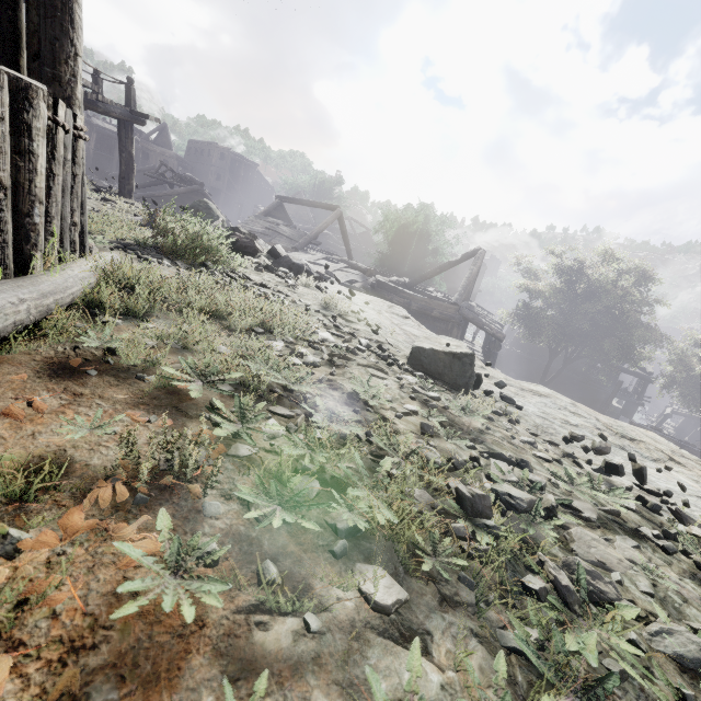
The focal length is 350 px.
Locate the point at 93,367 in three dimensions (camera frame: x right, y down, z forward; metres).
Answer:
(-1.13, 0.07, 1.55)

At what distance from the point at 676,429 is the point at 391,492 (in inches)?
1969

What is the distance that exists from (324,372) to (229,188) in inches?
2392

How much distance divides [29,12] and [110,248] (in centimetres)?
195

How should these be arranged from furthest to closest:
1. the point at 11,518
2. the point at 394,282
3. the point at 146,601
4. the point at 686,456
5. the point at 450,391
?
the point at 394,282 → the point at 686,456 → the point at 450,391 → the point at 11,518 → the point at 146,601

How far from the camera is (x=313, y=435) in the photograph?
1.54 m

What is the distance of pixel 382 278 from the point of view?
19.3 metres

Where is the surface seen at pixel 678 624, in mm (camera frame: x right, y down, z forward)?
(1166, 975, 1246)

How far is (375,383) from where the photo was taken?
2.53m

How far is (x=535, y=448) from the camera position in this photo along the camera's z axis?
2604mm

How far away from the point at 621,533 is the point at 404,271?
34.6 metres

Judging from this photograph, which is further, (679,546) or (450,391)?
(450,391)

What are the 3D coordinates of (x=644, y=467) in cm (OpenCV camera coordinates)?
(190, 75, 227)

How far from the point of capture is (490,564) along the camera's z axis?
4.02 ft

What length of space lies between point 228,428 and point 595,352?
32922mm

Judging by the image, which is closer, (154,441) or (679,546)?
(154,441)

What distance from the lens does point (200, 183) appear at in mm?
25906

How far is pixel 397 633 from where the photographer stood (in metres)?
0.90

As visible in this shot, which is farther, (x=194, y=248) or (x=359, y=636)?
(x=194, y=248)

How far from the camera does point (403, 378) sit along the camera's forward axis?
2891mm

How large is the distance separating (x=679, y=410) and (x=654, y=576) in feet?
147

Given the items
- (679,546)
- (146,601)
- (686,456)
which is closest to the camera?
(146,601)

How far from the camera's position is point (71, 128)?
2.26 meters
